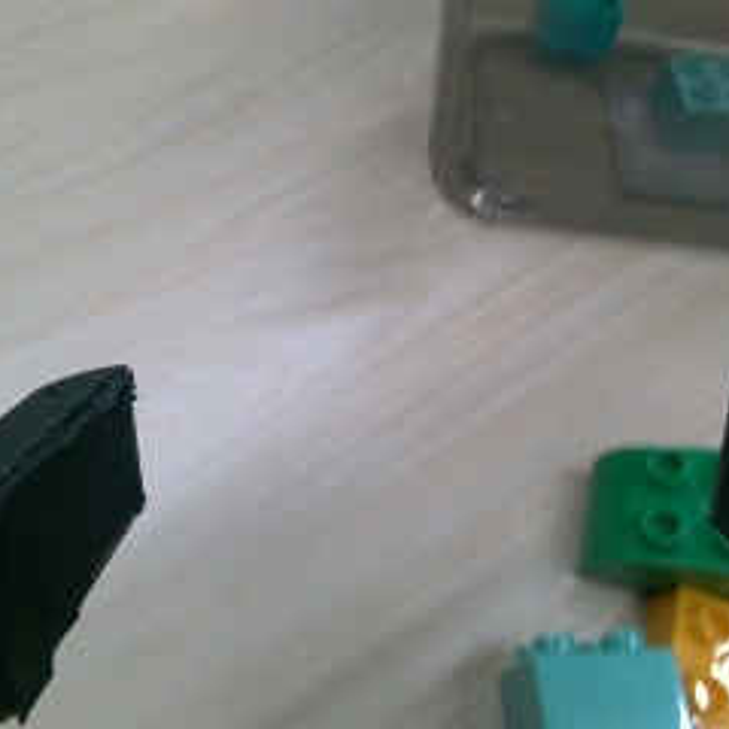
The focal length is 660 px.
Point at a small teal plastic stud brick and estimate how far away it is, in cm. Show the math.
Pixel: (709, 104)
Opposite edges: (709, 56), (709, 147)
Apparent size = 147 - 56 = 91 px
True size ~ 3.7 cm
Depth = focal length * true size / apparent size = 660 * 3.7 / 91 = 26.8 cm
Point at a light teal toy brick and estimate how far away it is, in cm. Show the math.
Pixel: (575, 684)
Opposite edges: (499, 680), (678, 680)
Apparent size = 678 - 499 = 179 px
True size ~ 3.9 cm
Depth = focal length * true size / apparent size = 660 * 3.9 / 179 = 14.4 cm
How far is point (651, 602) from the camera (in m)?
0.174
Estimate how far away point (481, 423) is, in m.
0.203
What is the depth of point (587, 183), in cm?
25.3
